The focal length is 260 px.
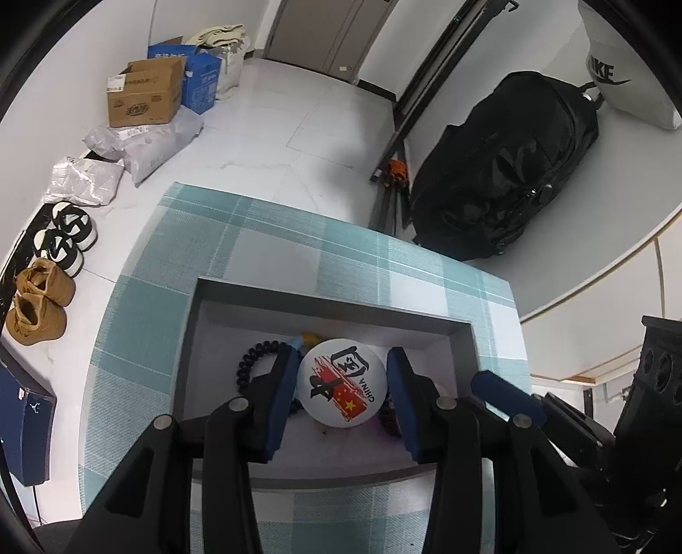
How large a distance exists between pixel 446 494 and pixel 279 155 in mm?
1088

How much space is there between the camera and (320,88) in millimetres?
1448

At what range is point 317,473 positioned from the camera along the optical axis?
0.465 feet

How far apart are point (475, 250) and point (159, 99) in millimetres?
1007

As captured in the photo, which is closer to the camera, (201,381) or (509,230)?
(201,381)

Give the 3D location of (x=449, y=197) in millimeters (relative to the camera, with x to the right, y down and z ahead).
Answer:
(196, -168, 425)

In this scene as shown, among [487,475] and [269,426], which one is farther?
[487,475]

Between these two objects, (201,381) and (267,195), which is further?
(267,195)

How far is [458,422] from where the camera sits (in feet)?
0.210

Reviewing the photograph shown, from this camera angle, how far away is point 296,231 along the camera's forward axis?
23.3 cm

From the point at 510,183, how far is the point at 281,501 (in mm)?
471

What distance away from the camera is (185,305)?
0.163 m

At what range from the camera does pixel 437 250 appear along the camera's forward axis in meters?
0.489

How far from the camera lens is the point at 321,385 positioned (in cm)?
11.1

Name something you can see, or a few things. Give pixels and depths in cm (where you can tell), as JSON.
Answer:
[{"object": "dark bead bracelet", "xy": [251, 362]}, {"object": "white tiled floor", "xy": [264, 128], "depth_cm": 98.2}, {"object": "black bag", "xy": [503, 170], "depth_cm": 31.7}, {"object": "grey open box", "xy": [326, 303], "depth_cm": 14.3}, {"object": "round white badge", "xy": [343, 383], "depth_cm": 11.0}, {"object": "teal plaid tablecloth", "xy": [298, 239], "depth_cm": 22.9}]

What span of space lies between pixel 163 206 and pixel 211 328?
0.125 metres

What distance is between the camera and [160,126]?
0.608 meters

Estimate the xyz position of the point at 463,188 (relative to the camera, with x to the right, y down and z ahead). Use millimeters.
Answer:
(211, -176, 393)
